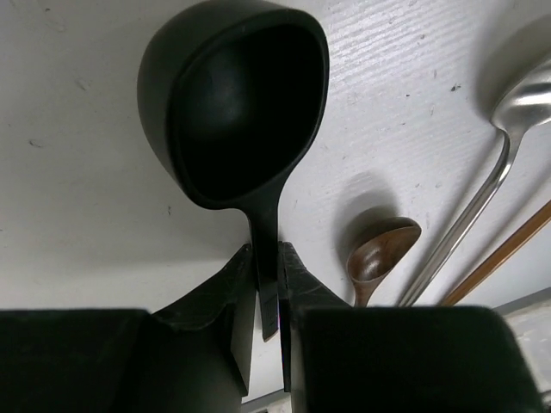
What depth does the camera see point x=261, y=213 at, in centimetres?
Point x=261, y=213 sits about 11.7 cm away.
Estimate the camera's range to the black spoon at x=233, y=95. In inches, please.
Close to 3.6 in.
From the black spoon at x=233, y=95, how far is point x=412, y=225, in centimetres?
About 9.2 cm.
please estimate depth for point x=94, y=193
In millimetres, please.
About 110 mm.
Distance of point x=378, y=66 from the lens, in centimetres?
10.3 cm or so.
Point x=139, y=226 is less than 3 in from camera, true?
no
